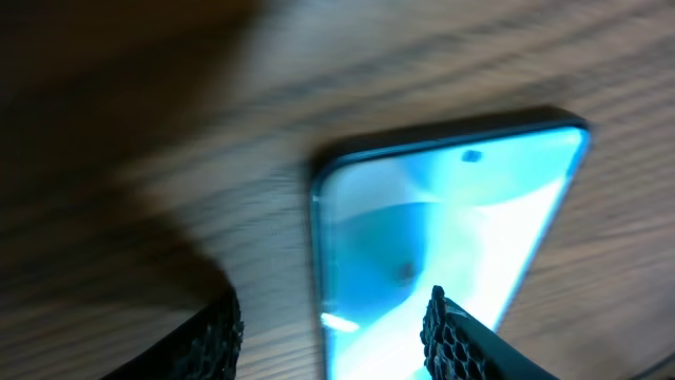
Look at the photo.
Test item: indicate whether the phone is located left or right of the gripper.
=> Right.
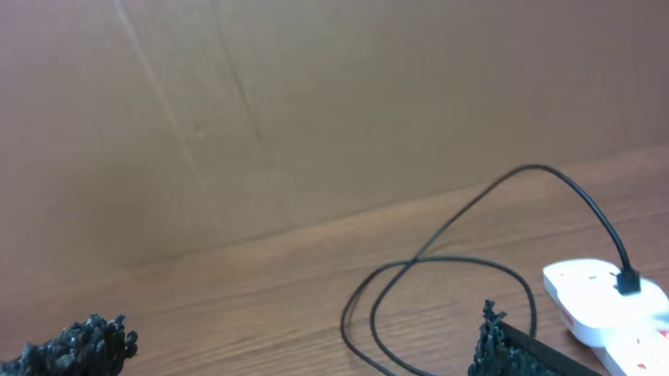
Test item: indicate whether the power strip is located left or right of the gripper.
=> Right.
